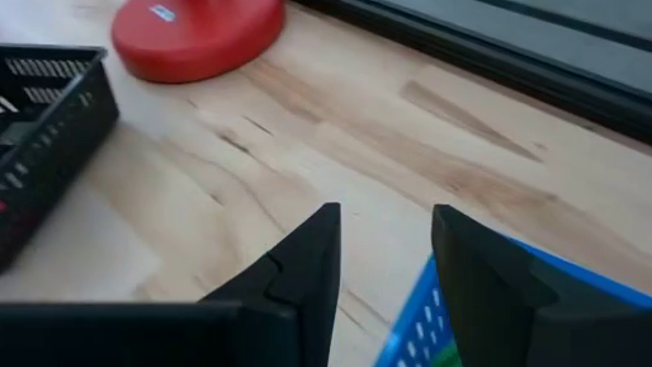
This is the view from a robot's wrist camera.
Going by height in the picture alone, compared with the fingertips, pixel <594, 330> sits lower.
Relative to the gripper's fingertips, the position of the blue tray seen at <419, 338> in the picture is lower.
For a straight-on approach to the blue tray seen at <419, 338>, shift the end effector 1.3 cm to the right and 5.3 cm down.
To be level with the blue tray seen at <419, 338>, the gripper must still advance 1.4 cm.
